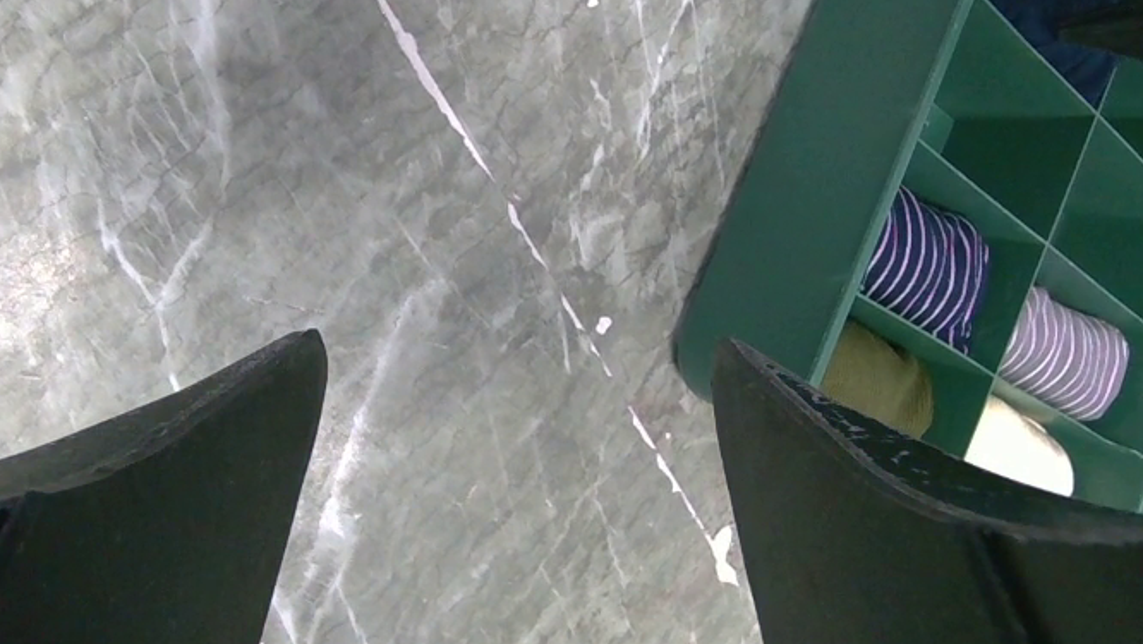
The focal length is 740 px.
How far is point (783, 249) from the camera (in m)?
0.27
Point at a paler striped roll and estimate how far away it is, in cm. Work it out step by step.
Position in the image: (1066, 356)
Edge pixels: (1043, 399), (1088, 316)
Size in the image = sqrt((1088 - 1043)^2 + (399 - 316)^2) = 94 px
Actual size: about 4.6 cm
Depth = focal length * actual size / size in the image = 740 * 4.6 / 94 = 36.2 cm
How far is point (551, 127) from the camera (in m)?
0.27
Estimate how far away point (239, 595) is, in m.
0.11
